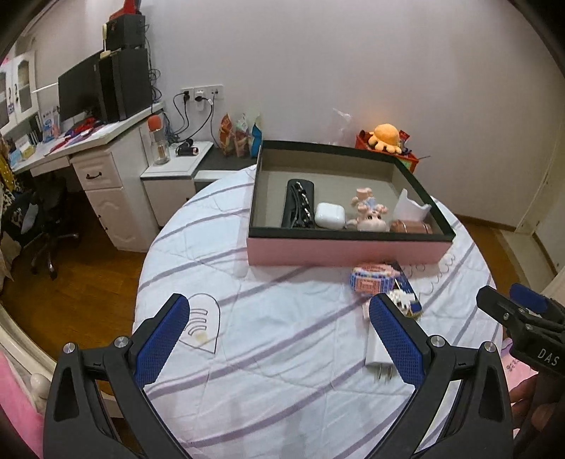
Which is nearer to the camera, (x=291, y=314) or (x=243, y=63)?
(x=291, y=314)

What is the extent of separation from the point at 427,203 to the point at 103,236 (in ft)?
5.69

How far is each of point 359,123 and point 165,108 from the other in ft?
3.74

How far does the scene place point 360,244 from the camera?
9.13 inches

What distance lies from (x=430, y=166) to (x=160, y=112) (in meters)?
1.79

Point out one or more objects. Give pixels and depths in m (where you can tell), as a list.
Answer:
- monitor [88,88]
- white rounded earphone case [330,216]: 0.290 m

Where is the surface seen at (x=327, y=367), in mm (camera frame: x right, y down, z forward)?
(47, 126, 171)

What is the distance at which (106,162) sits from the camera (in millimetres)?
682

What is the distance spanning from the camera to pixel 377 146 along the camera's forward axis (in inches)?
38.07

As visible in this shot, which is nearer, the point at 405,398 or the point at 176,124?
the point at 405,398

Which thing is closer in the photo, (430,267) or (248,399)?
(248,399)

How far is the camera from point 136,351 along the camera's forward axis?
5.8cm

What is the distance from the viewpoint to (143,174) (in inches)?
36.68

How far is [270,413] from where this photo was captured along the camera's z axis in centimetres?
13.7

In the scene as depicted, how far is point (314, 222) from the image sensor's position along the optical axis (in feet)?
0.97

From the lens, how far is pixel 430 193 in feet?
4.43

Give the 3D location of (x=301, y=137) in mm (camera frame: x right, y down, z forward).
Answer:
(138, -543, 1155)

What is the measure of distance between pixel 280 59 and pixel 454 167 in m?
1.40
